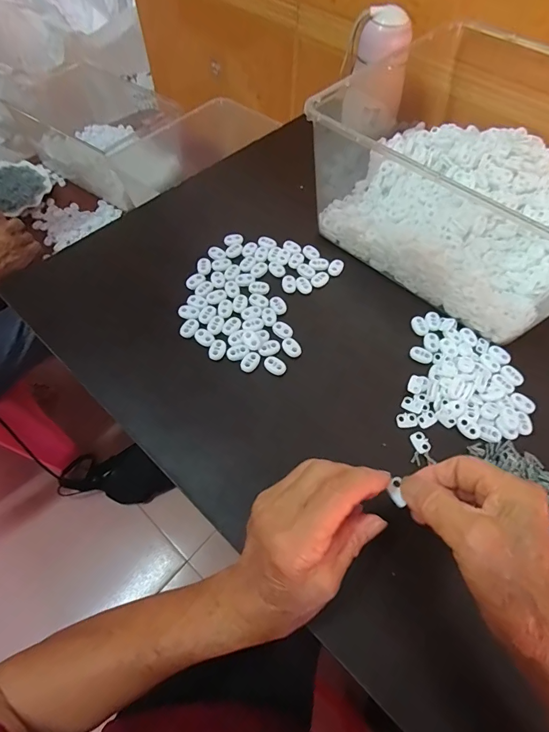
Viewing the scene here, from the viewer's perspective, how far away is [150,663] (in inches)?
9.89

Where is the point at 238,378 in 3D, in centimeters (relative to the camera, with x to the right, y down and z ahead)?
(-3.4, 1.2, 37.5)

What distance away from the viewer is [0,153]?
109.8 centimetres

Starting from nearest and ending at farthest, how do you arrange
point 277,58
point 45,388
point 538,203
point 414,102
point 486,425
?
point 486,425 → point 538,203 → point 414,102 → point 277,58 → point 45,388

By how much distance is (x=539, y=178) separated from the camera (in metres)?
0.42

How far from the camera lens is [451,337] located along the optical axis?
0.40 m

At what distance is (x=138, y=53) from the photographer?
115.6 cm

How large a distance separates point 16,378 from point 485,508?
0.91m

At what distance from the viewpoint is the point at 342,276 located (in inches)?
17.50

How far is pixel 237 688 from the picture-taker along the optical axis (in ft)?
1.28

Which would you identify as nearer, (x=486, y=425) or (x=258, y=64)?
(x=486, y=425)

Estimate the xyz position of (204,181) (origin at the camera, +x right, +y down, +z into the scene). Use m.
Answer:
(-0.097, -0.255, 0.537)

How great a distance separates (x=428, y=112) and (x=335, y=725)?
916 millimetres

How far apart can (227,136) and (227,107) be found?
5.5 cm

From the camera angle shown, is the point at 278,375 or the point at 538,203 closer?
the point at 278,375

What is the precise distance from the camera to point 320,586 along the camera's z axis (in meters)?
0.23

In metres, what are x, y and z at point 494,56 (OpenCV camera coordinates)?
(0.271, -0.381, 0.478)

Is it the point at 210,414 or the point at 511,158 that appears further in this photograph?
the point at 511,158

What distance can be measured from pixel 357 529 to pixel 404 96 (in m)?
0.58

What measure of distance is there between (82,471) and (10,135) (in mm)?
937

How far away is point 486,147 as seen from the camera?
44.0cm

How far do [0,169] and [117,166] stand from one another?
12.87 inches

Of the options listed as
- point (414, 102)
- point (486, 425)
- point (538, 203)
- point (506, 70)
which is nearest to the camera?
point (486, 425)
